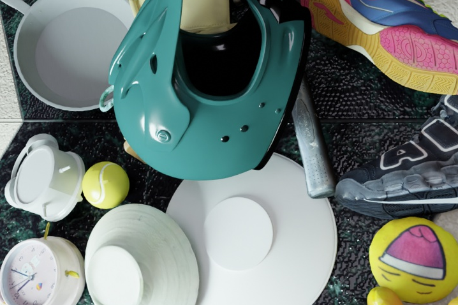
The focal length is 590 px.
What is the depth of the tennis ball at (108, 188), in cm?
81.4
